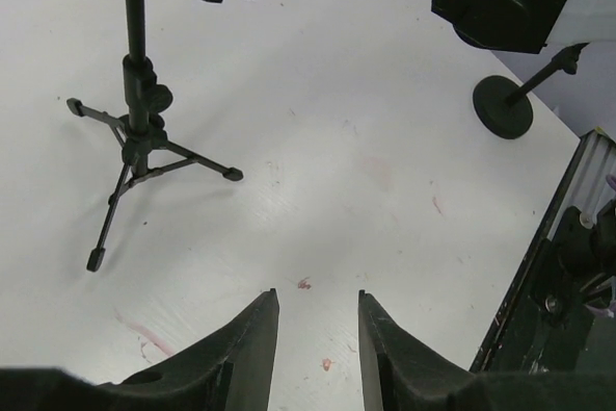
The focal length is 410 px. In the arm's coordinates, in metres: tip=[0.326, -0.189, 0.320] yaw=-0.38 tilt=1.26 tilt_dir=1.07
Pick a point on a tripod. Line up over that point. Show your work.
Tripod: pixel (139, 132)
Going straight down, the gripper lands at: (227, 368)
Gap right in the picture ≈ -0.101 m
Gap up in the picture ≈ 0.177 m
Picture right, in the arm's axes = (cos(yaw), sin(yaw)) = (cos(-0.38), sin(-0.38)) = (0.929, -0.371)
Picture up, in the arm's axes = (-sin(yaw), cos(yaw)) = (0.371, 0.929)
Move = gap right · picture right + gap up · picture up = -0.101 · (0.929, -0.371) + 0.177 · (0.371, 0.929) = (-0.028, 0.202) m
Target = tip + move = (0.326, -0.189) + (-0.028, 0.202) = (0.298, 0.013) m
Distance to move = √((-0.028)² + 0.202²) = 0.204 m
Already lined up (within 0.02 m)? 0.204 ≥ 0.02, so no
